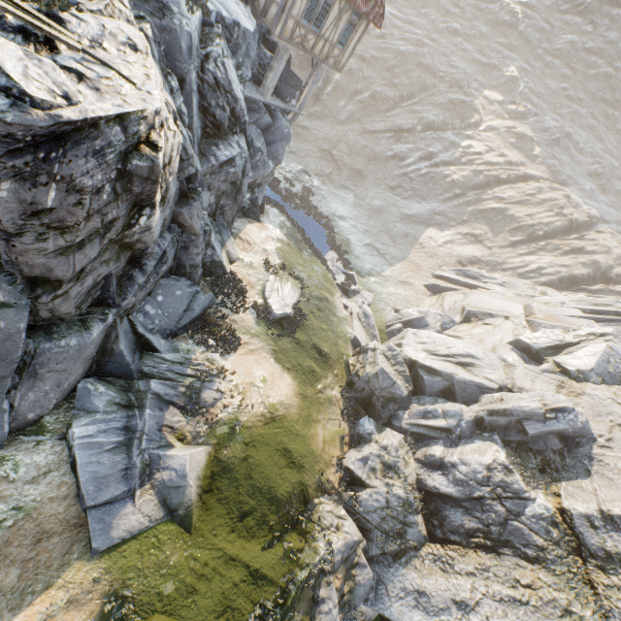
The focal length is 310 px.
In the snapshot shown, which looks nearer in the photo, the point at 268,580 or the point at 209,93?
the point at 268,580

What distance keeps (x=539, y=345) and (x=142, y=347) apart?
21010 millimetres

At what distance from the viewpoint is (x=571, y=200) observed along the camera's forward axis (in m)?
41.3

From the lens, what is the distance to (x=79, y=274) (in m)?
5.68

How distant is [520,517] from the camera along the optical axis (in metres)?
11.4

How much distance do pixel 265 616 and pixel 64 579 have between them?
5.16m

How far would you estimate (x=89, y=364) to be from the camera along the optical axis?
7.97m

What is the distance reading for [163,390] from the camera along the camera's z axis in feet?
30.5

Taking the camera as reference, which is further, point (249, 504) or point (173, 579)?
point (249, 504)

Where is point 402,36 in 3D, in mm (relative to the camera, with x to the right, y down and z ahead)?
(14129, -42237, 47844)

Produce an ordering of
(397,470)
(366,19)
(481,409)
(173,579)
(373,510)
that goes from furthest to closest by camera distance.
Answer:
(366,19) → (481,409) → (397,470) → (373,510) → (173,579)

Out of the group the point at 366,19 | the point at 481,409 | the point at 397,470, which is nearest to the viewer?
the point at 397,470

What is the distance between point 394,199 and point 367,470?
30253mm

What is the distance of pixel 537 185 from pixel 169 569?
52.5 metres

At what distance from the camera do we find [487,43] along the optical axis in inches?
2392

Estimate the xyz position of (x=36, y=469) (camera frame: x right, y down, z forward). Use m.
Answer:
(-6.11, 3.54, 6.92)

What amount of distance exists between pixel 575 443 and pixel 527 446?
5.90 feet

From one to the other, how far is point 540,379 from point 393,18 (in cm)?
6145

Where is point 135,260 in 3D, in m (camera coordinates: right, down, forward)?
(-4.61, -1.31, 8.16)

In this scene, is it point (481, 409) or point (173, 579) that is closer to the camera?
point (173, 579)

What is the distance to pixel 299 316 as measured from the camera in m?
16.6

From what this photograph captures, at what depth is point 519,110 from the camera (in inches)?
2078

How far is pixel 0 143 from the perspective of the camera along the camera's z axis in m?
3.62
